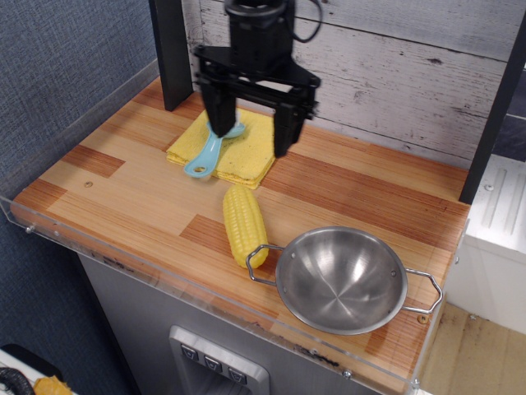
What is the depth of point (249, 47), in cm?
33.7
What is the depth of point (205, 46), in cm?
37.8
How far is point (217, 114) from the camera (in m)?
0.391
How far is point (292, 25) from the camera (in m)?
0.359
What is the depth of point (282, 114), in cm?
35.3
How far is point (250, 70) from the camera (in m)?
0.349
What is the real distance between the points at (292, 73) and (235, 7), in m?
0.060
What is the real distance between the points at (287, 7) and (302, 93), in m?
0.058
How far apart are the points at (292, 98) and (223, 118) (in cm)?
7.3
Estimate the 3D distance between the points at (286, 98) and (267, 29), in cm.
4.9
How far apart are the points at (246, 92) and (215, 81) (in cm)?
2.5
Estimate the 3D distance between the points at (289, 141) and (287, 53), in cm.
6.4
